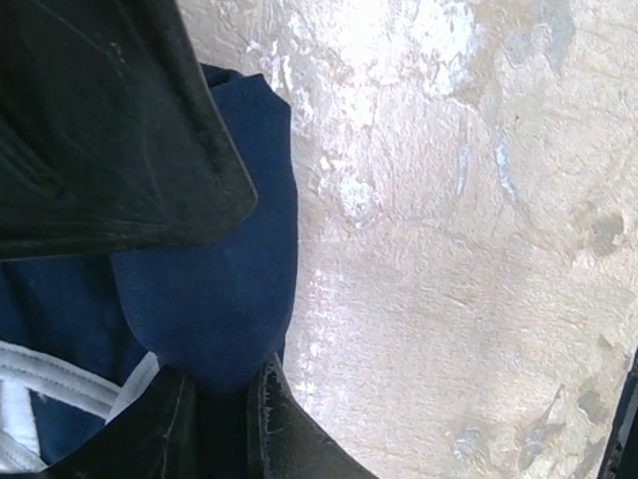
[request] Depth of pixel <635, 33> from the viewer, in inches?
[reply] It's 6.8 in away.
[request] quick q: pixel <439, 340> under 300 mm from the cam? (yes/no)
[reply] yes
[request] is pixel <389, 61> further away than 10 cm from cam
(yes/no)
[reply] yes
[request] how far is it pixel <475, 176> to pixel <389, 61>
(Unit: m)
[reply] The distance is about 0.040 m.
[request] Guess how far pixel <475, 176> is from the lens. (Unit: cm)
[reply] It's about 16.8 cm away.
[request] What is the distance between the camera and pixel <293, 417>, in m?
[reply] Depth: 0.095 m.
